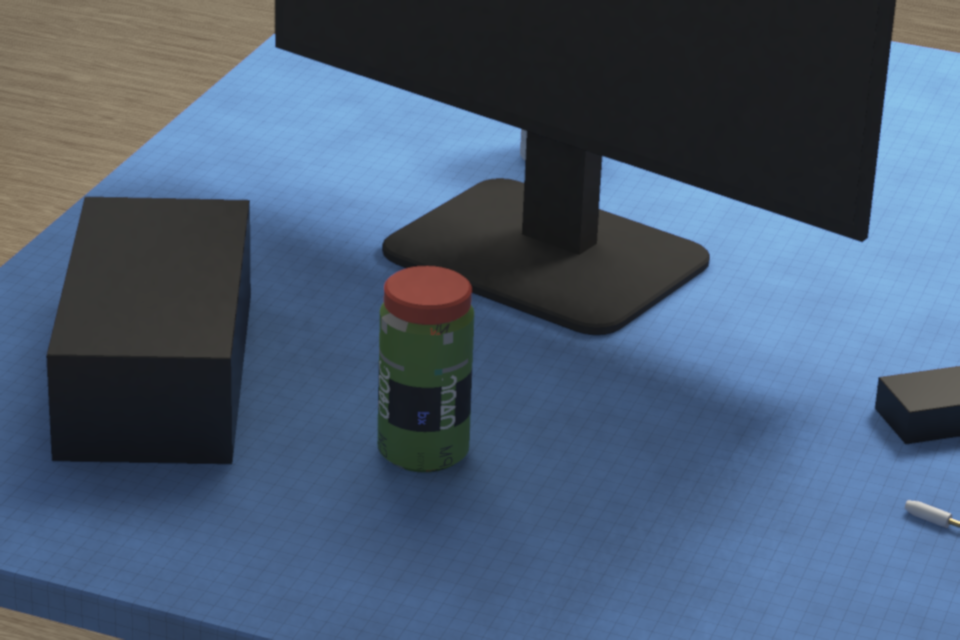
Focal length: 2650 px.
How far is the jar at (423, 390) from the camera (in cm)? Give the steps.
Real size ≈ 14.0 cm
Endpoints: (421, 472), (428, 266)
Apparent size = √((428 − 421)² + (472 − 266)²) = 206 px
Distance = focal length × real size / apparent size = 2650 × 14.0 / 206 = 180.1 cm
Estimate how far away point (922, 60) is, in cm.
245.4
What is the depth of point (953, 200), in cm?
219.9
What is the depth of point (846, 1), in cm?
182.5
